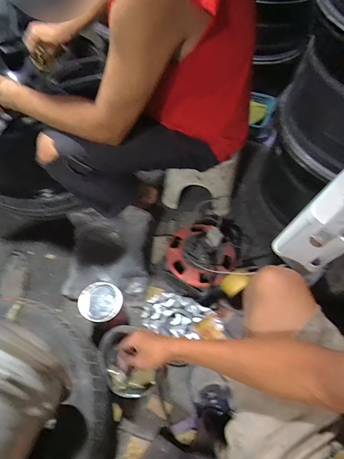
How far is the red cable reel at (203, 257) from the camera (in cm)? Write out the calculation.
Opposite edges: (175, 232), (222, 279)
True span ≈ 19.5 cm
Apparent span = √((222 − 175)² + (279 − 232)²) = 66 px
Focal length ≈ 290 px
Depth = focal length × true span / apparent span = 290 × 19.5 / 66 = 85.7 cm
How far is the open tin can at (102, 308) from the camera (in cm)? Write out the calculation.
Opposite edges: (76, 304), (123, 304)
True span ≈ 12.7 cm
Apparent span = 123 − 76 = 47 px
Depth = focal length × true span / apparent span = 290 × 12.7 / 47 = 78.4 cm
